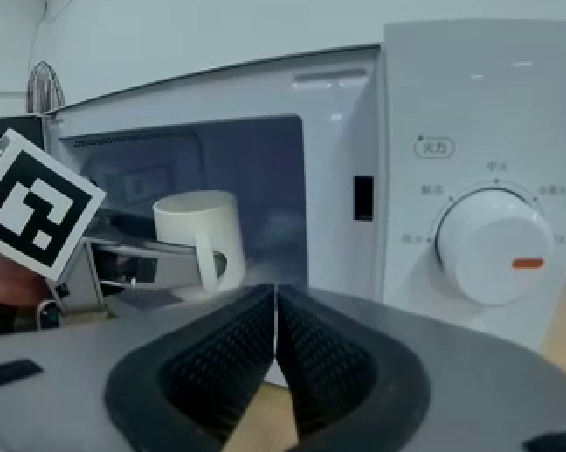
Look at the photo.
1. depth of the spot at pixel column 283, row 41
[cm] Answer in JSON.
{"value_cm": 71.7}
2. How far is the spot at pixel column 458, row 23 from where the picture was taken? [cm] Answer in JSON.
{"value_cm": 6.1}
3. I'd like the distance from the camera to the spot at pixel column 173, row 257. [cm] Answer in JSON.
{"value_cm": 19.3}
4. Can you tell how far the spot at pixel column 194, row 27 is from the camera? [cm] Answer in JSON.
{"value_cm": 82.9}
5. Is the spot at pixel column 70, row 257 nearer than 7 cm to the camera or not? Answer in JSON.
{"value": false}
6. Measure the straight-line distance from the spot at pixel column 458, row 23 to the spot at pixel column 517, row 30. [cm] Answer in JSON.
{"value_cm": 2.1}
